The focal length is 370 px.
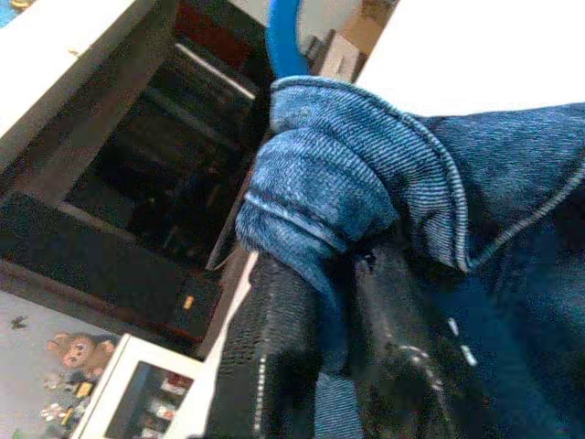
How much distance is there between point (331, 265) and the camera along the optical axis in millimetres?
72

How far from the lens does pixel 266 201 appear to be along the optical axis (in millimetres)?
76

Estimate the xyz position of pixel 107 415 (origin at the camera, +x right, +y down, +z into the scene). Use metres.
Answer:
(-0.517, 0.530, 1.025)

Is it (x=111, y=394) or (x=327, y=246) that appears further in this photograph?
(x=111, y=394)

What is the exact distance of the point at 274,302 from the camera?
0.06 metres

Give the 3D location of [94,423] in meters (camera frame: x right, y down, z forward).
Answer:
(-0.543, 0.544, 1.008)

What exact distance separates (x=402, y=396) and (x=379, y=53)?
97.6 centimetres

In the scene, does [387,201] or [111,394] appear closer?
[387,201]

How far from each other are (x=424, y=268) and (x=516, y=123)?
0.04 metres

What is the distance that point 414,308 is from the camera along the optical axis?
0.06m

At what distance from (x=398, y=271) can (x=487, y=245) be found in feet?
0.11

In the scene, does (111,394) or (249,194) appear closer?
(249,194)

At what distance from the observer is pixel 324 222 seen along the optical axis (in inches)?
2.81

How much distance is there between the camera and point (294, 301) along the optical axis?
64mm

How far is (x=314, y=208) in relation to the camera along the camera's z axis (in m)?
0.07

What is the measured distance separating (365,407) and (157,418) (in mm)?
1200

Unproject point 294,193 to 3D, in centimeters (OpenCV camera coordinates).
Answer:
(0.0, -0.6, 7.3)

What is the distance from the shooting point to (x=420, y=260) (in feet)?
0.29

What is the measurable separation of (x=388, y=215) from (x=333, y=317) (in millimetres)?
25

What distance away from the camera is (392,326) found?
0.06 meters
